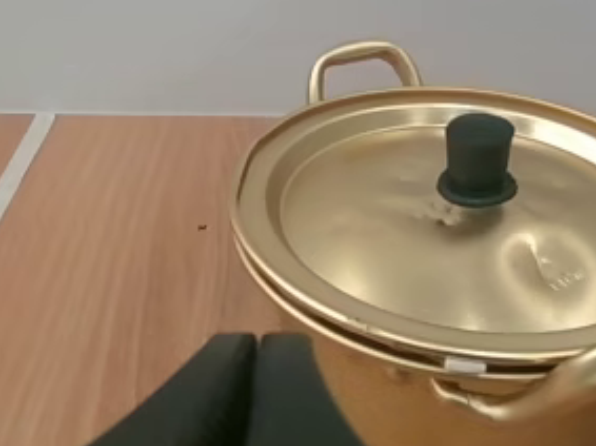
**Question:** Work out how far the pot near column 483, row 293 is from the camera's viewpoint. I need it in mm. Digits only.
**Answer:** 247

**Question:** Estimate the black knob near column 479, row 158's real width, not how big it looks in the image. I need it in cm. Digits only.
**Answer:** 2.1

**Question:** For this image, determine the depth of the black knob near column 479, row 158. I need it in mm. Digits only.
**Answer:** 273

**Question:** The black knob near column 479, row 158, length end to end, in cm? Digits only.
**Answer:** 3.3

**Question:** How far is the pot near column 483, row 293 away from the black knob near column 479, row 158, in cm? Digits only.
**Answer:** 4.8

